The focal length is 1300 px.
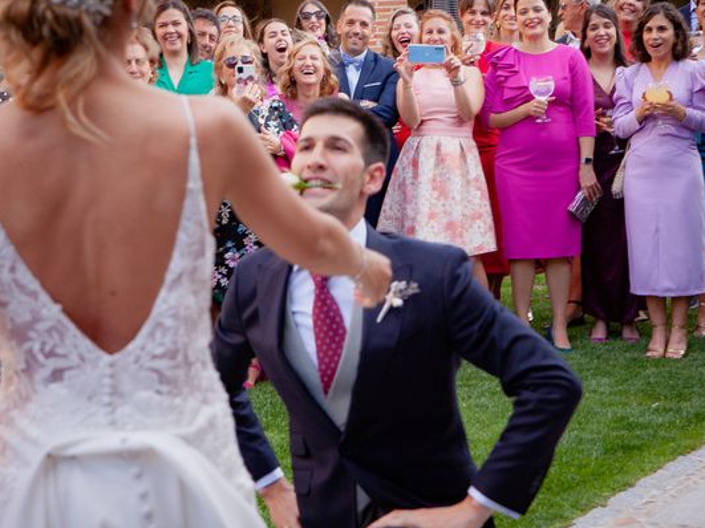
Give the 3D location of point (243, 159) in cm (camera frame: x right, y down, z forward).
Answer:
(-17, -17, 207)

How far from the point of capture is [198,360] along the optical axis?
6.97 ft

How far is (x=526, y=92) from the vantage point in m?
8.05

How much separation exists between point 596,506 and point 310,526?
2087mm

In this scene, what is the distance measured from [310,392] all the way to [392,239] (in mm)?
435

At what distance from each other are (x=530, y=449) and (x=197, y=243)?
112 cm

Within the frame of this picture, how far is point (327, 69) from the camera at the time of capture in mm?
7826

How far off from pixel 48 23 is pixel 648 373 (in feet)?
19.2

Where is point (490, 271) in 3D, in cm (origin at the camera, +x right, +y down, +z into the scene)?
(93, 5, 875)

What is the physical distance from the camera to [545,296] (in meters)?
10.2

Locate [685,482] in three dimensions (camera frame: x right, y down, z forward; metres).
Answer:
(1.32, 0.87, 5.12)

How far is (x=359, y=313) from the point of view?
295cm

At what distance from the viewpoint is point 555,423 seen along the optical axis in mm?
2876

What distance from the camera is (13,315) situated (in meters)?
2.03

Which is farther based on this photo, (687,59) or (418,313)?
(687,59)

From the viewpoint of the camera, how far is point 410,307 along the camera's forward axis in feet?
9.65

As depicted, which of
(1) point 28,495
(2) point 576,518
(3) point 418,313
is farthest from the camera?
(2) point 576,518

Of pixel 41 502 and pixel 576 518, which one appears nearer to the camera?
pixel 41 502

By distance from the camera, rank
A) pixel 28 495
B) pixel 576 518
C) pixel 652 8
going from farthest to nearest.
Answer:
pixel 652 8 → pixel 576 518 → pixel 28 495

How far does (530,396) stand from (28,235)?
130 centimetres

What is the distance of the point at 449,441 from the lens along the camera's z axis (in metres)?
3.02

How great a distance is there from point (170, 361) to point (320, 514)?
1.07m
